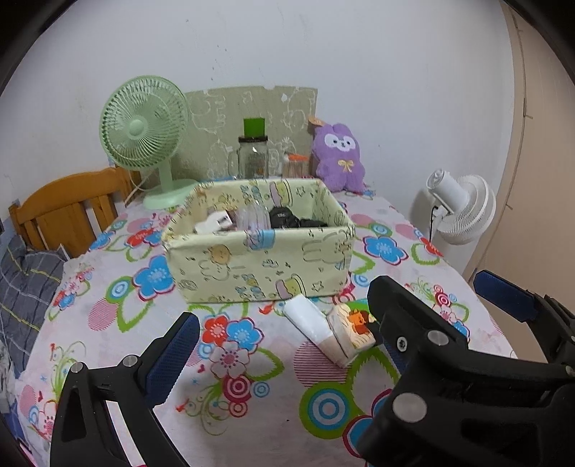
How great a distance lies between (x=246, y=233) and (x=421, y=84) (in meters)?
0.817

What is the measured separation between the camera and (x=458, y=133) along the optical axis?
61.9cm

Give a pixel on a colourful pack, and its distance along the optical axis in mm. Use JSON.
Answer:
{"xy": [354, 330], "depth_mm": 192}

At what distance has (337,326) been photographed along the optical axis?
0.665 ft

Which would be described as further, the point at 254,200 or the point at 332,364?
the point at 254,200

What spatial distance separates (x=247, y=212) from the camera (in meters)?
0.291

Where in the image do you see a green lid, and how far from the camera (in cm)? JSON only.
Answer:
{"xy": [254, 127], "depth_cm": 45.0}

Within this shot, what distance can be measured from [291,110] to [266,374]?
636 millimetres

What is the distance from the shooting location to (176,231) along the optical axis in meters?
0.217

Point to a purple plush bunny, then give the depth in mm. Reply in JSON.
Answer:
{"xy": [339, 161], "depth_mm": 527}

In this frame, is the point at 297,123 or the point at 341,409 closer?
the point at 341,409

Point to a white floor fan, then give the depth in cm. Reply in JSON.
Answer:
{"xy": [460, 204], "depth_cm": 58.6}

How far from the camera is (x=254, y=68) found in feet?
1.486

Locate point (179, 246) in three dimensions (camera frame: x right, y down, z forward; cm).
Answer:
(-10.3, -0.4, 18.7)

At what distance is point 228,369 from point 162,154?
0.433m

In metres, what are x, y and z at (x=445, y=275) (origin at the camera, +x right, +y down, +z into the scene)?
(0.257, 0.040, 0.299)

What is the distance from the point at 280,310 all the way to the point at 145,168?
42.9 cm

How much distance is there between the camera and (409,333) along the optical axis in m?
0.061

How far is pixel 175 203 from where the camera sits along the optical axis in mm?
476

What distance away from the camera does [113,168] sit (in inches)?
19.46

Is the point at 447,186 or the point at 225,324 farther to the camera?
the point at 447,186

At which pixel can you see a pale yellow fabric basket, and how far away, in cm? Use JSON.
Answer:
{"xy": [259, 266], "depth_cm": 22.0}

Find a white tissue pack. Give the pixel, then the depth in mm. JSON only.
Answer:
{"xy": [309, 320], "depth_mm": 221}
